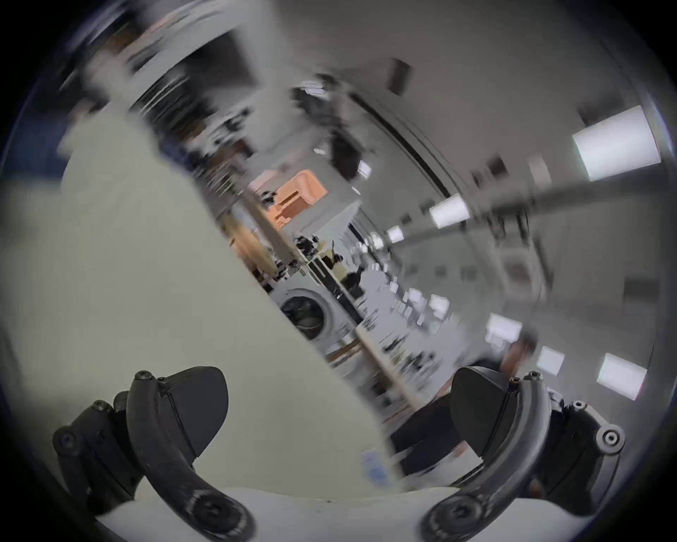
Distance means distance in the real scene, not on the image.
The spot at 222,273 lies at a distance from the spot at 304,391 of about 45.7 centimeters.
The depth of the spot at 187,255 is 42.5 centimeters.
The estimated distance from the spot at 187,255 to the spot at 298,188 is 637.9 centimeters.
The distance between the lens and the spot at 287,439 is 32.4 centimeters.
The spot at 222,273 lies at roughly 57.3 centimeters from the camera.
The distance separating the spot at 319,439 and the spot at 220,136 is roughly 422.3 centimeters.
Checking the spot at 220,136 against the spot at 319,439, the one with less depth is the spot at 319,439.
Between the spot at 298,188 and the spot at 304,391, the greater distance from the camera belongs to the spot at 298,188.
